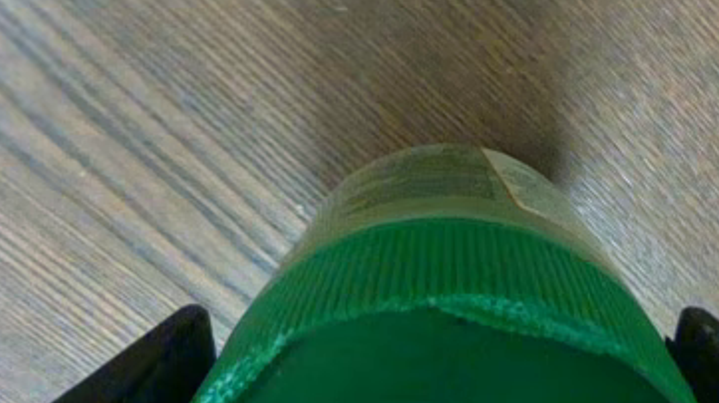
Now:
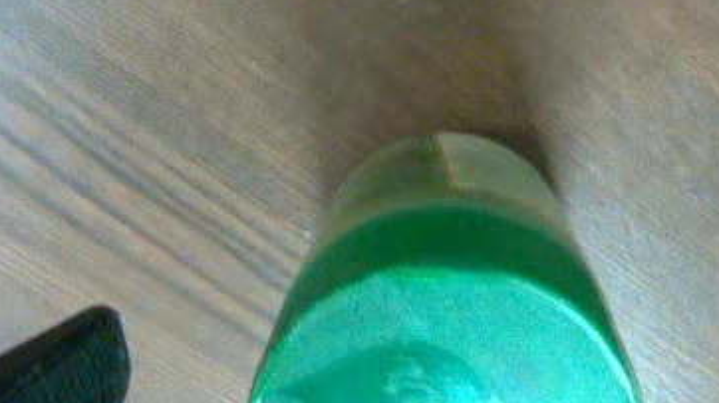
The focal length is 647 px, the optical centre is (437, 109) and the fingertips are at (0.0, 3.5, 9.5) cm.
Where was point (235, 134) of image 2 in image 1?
[234, 84]
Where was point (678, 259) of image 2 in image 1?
[695, 287]
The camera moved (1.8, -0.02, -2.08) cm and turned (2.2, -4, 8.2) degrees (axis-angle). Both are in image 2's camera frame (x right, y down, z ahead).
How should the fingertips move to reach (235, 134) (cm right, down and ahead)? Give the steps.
In image 1: (234, 84)
Lens distortion: small
Corrected for the turn = (234, 84) rotated by (-2.2, 4, -8.2) degrees = (283, 134)
Disparity in x = 283 − 235 = 48 px
Pixels from centre = 283 − 437 = -154 px
Depth = (focal length × move right − pixels from centre × move ahead) ÷ disparity = (647 × 1.8 − (-154) × (-2.08)) ÷ 48 = (1164.6 − 320.32) ÷ 48 = 844.28 ÷ 48 = 17.6 cm
Right of the camera = (x − centre x) × depth ÷ focal length = (235 − 437) × 17.6 ÷ 647 = -5.5 cm
Down from the camera = (y − centre y) × depth ÷ focal length = (134 − 109) × 17.6 ÷ 647 = 0.7 cm
Offset = (right, down, depth) − fingertips = (-5.5, 0.7, 17.6) − (0.0, 3.5, 9.5) = (-5.5, -2.8, 8.1) cm
Between the fingers? no
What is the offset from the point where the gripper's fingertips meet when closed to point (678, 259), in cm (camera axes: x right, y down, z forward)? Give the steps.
In image 1: (695, 287)
Lens distortion: small
Corrected for the turn = (695, 287) rotated by (-2.2, 4, -8.2) degrees = (778, 276)
Disparity in x = 778 − 678 = 100 px
Pixels from centre = 778 − 437 = 341 px
Depth = (focal length × move right − pixels from centre × move ahead) ÷ disparity = (647 × 1.8 − 341 × (-2.08)) ÷ 100 = (1164.6 − (-709.28)) ÷ 100 = 1873.88 ÷ 100 = 18.7 cm
Right of the camera = (x − centre x) × depth ÷ focal length = (678 − 437) × 18.7 ÷ 647 = 7.0 cm
Down from the camera = (y − centre y) × depth ÷ focal length = (259 − 109) × 18.7 ÷ 647 = 4.3 cm
Offset = (right, down, depth) − fingertips = (7.0, 4.3, 18.7) − (0.0, 3.5, 9.5) = (7.0, 0.8, 9.2) cm
Between the fingers? no
